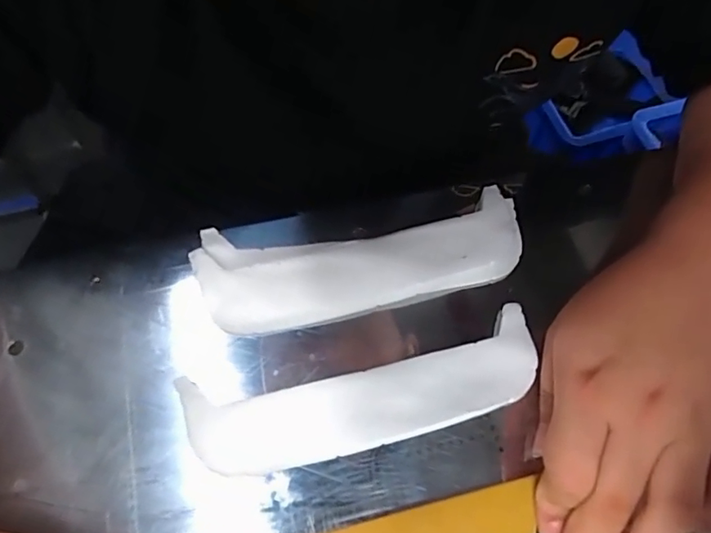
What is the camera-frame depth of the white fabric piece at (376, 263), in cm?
31.5
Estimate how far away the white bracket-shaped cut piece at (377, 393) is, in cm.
28.5
